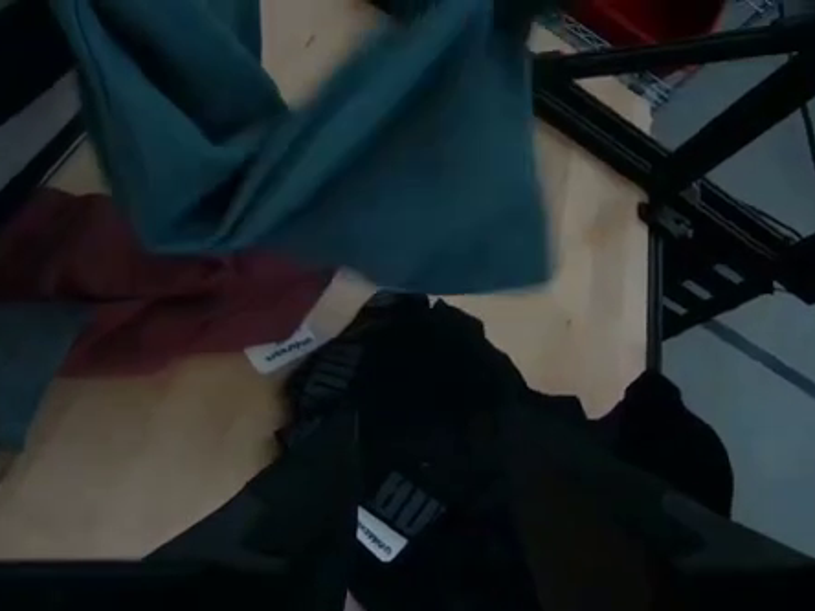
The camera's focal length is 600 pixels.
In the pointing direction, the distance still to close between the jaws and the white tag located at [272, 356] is 0.269m.
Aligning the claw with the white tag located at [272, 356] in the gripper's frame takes 0.083m to the left and 0.092m down.
